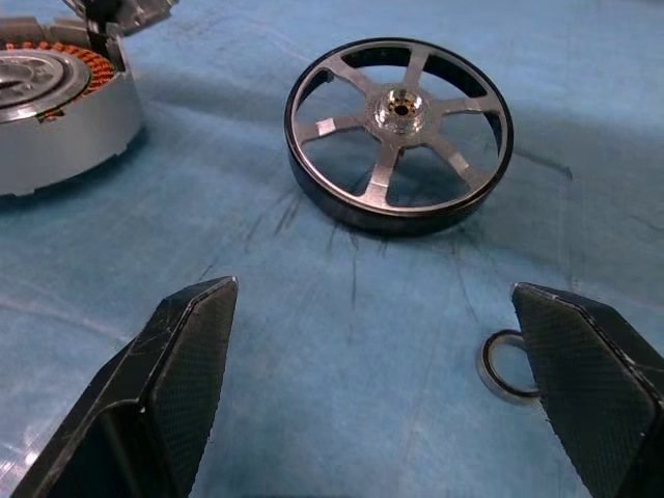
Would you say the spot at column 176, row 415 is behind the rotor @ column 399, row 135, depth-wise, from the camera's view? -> No.
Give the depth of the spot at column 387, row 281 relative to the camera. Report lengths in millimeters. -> About 136 millimeters.
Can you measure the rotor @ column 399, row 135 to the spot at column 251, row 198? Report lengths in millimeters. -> 61 millimeters
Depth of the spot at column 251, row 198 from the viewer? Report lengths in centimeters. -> The depth is 15.9 centimeters.
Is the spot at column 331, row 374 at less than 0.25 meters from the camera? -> Yes.
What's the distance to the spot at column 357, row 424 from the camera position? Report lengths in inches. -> That's 4.2 inches.
